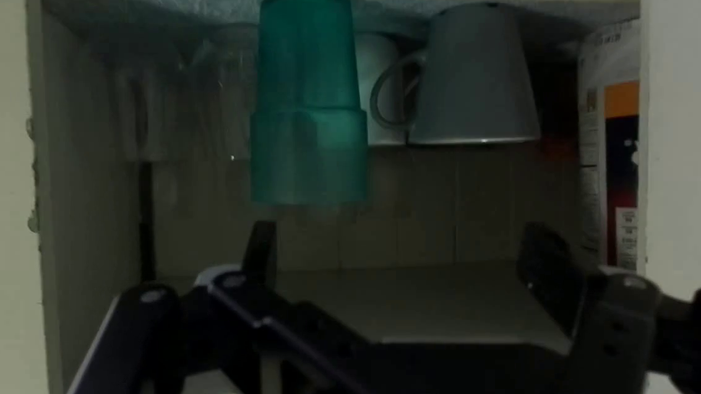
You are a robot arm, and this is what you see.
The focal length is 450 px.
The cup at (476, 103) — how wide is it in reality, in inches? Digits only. 4.3
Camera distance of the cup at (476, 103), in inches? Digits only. 12.8
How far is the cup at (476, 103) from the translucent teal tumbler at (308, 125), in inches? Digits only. 4.9
